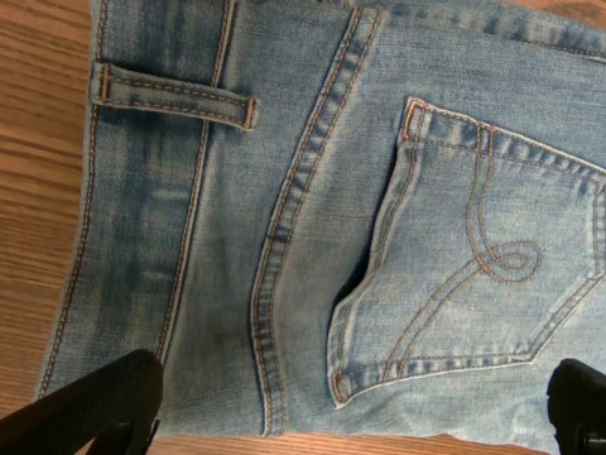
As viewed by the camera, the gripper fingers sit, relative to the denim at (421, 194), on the left.
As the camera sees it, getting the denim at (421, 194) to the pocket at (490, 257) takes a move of 0.04 m to the right, 0.03 m down and 0.03 m forward.
